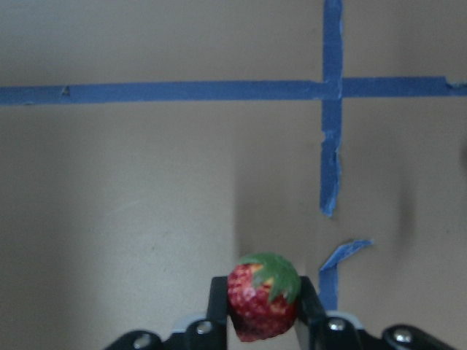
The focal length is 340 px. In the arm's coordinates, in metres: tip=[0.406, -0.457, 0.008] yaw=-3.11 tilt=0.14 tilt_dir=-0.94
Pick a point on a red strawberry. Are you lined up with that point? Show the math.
Red strawberry: pixel (263, 284)
Spot straight below the gripper: (260, 297)
Gap right in the picture: about 0.001 m
Gap up in the picture: about 0.015 m
Picture right, in the arm's axes = (cos(yaw), sin(yaw)) = (cos(-3.11), sin(-3.11)) = (-1.000, -0.032)
Picture up, in the arm's axes = (-sin(yaw), cos(yaw)) = (0.032, -1.000)
Move = gap right * picture right + gap up * picture up = 0.001 * (-1.000, -0.032) + 0.015 * (0.032, -1.000) = (-0.001, -0.015) m
Target = tip + move = (0.406, -0.457) + (-0.001, -0.015) = (0.405, -0.472) m
Distance to move = sqrt((-0.001)^2 + (-0.015)^2) = 0.015 m
Lined up (within 0.02 m)? 0.015 < 0.02, so yes
